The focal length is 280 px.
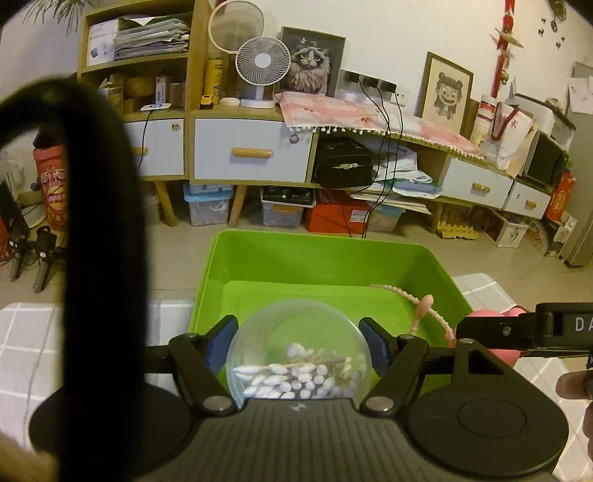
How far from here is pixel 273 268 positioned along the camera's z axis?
1.013ft

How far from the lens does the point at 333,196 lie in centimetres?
97.4

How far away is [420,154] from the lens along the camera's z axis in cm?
100.5

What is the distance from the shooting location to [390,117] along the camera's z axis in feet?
2.752

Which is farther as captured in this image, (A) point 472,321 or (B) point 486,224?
(B) point 486,224

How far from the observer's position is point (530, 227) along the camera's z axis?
4.346 ft

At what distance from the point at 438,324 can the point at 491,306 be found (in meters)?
0.151

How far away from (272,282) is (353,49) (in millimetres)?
1030

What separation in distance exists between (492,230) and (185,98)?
1.563 metres

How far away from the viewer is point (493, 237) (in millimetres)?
1252

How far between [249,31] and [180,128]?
0.458 meters

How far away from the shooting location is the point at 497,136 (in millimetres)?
968

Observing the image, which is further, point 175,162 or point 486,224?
point 486,224

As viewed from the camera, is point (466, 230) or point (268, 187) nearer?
point (268, 187)

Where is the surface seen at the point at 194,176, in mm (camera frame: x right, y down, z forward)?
(-324, -258, 806)

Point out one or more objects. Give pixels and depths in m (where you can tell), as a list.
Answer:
- green bin (321,260): 0.309 m
- small white fan (261,61): 0.747 m
- pale pink beaded strand (426,304)

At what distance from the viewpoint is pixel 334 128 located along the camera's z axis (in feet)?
2.540

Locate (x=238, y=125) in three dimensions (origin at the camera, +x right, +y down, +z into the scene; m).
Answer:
(-0.174, -0.388, 0.736)
